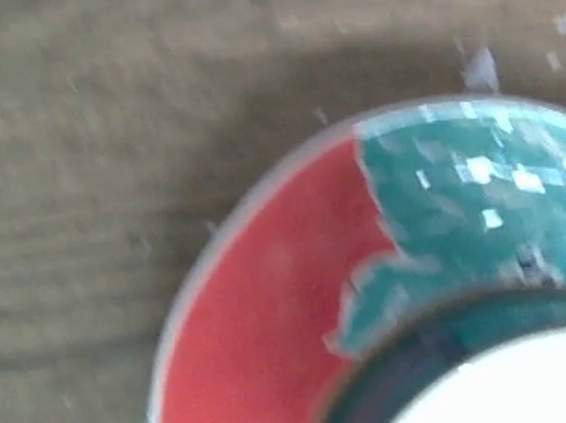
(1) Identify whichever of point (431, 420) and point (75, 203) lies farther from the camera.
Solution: Point (75, 203).
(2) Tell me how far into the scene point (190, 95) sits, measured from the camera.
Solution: 27.8 centimetres.
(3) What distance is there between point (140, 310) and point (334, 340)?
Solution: 7.8 centimetres.
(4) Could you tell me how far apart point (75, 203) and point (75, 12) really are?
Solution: 7.0 centimetres.
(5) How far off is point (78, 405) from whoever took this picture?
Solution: 28.0 centimetres.
